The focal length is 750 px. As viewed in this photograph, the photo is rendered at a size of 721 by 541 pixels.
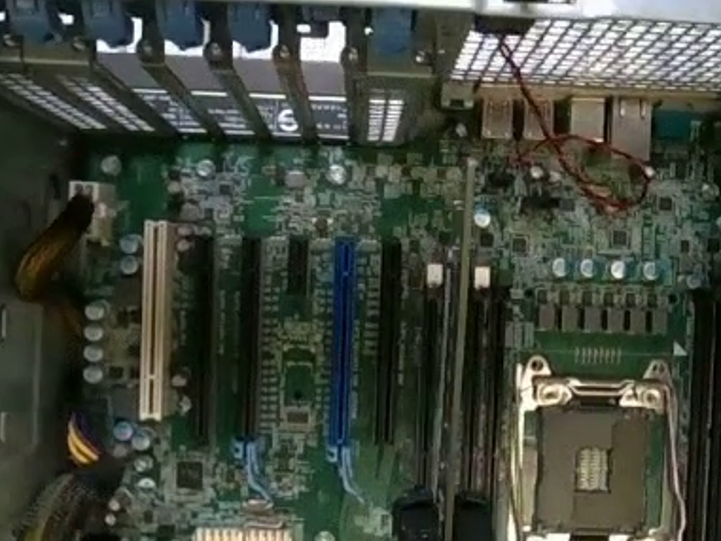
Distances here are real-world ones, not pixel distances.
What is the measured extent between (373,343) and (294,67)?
14.1 centimetres

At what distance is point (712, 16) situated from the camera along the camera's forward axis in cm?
18.7

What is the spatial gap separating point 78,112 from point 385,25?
0.139 metres

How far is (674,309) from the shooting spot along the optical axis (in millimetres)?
335

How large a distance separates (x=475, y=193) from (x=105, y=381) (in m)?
0.186

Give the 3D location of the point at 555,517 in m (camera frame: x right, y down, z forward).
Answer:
(0.088, 0.112, 0.329)

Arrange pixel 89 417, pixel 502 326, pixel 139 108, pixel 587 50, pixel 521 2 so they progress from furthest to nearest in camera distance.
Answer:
pixel 502 326 > pixel 89 417 > pixel 139 108 > pixel 587 50 > pixel 521 2

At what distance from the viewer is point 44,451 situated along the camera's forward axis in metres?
0.309

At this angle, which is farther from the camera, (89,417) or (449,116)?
(449,116)

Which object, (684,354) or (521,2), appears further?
(684,354)

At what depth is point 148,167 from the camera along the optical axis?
33.6 cm

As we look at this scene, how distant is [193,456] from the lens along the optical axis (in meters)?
0.332

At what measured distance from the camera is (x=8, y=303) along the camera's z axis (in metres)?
0.281

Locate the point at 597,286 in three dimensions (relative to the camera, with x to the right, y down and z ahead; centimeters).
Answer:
(10.7, 0.7, 33.4)

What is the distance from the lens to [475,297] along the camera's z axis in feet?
1.085

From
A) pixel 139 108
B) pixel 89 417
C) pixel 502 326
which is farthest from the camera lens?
pixel 502 326

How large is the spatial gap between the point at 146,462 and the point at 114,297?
74mm

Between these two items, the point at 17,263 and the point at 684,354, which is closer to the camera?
the point at 17,263

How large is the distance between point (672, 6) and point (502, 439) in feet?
0.666

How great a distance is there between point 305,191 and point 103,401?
0.420 feet

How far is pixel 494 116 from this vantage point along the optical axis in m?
0.321

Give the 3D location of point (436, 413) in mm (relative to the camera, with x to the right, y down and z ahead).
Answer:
(34, 64, 328)

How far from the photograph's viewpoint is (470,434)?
1.076ft
